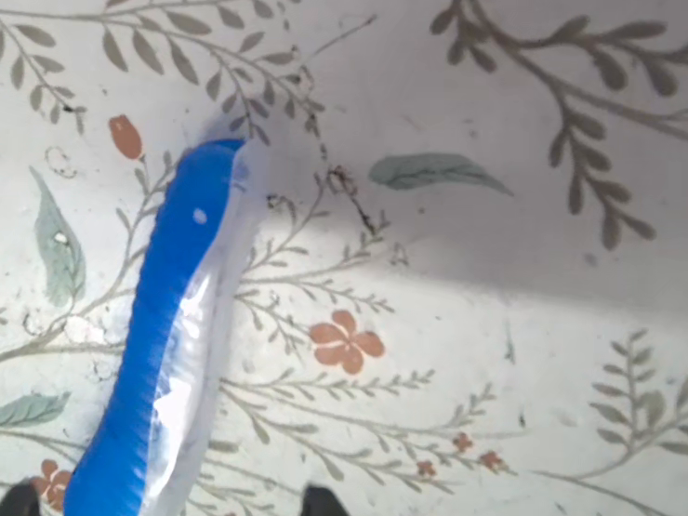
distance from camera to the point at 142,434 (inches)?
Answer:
About 5.5in.
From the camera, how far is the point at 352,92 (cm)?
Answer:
The point at 352,92 sits about 12.5cm away.
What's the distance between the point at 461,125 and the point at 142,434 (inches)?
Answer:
It comes to 3.6in.
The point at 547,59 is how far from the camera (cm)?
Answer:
Estimated at 12.3cm.
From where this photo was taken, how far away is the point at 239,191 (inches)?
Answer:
It's 4.7in away.
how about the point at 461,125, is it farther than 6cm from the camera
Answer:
yes
